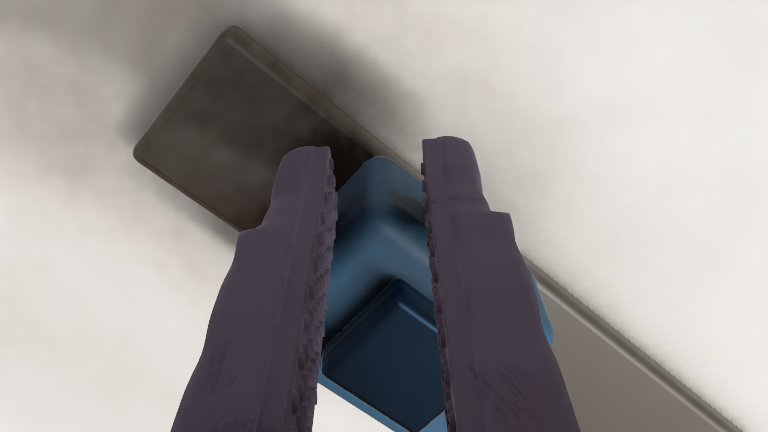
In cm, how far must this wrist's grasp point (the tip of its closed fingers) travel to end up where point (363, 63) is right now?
3.6

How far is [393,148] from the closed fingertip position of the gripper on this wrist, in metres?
0.032

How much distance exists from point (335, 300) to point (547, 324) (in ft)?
0.170

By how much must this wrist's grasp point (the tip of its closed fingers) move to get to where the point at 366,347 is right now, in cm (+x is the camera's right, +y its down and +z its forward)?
(-0.3, 3.9, -0.9)

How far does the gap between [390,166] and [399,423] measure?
0.061 metres

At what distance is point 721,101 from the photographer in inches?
7.64

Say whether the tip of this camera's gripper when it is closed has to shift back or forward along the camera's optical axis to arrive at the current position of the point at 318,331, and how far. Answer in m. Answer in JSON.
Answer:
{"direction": "back", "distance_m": 0.048}

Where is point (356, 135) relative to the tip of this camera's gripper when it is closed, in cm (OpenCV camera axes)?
(-0.6, -1.1, 1.9)

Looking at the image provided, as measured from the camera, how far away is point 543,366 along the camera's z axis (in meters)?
0.093

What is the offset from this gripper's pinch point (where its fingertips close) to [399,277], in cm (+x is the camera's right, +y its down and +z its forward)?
(0.5, 2.3, -0.6)

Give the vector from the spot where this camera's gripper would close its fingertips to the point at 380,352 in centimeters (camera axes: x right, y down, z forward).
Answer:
(0.0, 4.0, -0.8)

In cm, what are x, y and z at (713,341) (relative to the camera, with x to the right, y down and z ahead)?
(10.5, 4.0, 23.1)

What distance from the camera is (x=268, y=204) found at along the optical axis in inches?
7.67

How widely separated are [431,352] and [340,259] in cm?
2.9

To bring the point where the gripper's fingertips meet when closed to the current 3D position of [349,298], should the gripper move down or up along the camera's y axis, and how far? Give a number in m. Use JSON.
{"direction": "down", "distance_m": 0.028}

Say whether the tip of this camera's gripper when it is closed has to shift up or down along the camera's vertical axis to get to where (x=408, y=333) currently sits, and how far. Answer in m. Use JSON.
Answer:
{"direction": "down", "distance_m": 0.035}

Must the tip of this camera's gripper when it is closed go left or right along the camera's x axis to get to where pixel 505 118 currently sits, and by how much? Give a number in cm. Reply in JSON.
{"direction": "right", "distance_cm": 3.4}

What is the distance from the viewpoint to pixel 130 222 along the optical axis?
0.208 meters

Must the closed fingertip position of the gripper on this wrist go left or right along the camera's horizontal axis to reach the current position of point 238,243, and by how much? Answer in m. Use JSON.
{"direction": "left", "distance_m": 0.024}

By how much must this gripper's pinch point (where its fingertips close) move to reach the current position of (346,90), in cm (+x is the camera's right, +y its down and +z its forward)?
(-0.9, -2.4, 2.3)
